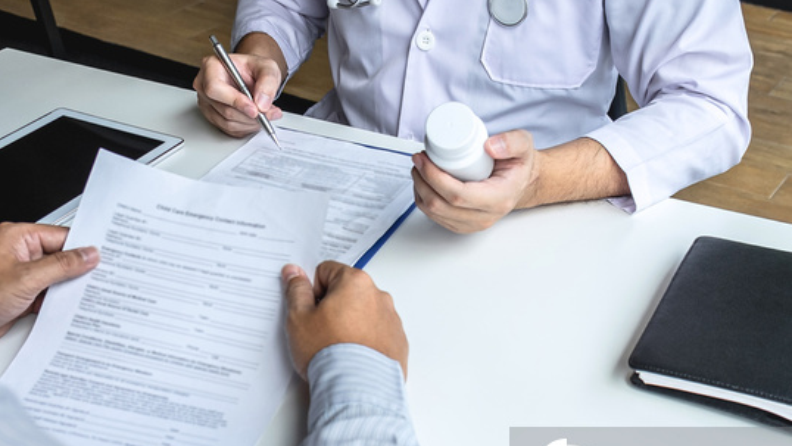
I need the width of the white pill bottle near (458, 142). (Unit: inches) 1.9 in
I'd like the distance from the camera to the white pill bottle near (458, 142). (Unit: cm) 109.7 cm
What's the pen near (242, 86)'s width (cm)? 0.9 cm
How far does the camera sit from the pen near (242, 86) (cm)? 133.2 cm
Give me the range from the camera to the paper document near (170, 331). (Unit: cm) 106.5 cm
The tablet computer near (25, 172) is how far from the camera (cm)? 128.7 cm
